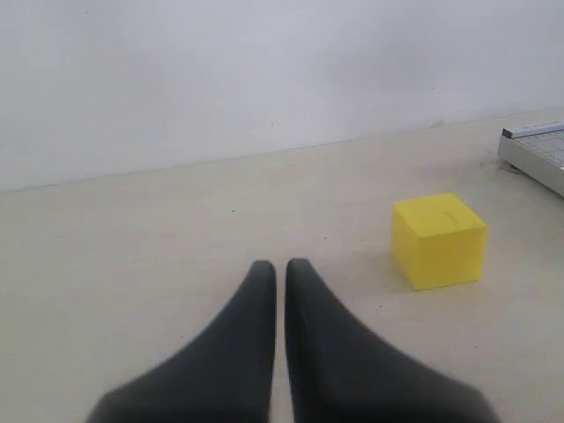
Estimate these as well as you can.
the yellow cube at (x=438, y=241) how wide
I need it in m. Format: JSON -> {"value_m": 0.089}
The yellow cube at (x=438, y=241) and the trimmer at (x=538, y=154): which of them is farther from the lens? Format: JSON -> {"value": "trimmer"}
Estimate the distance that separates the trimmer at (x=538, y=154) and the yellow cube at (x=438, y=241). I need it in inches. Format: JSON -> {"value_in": 9.8}
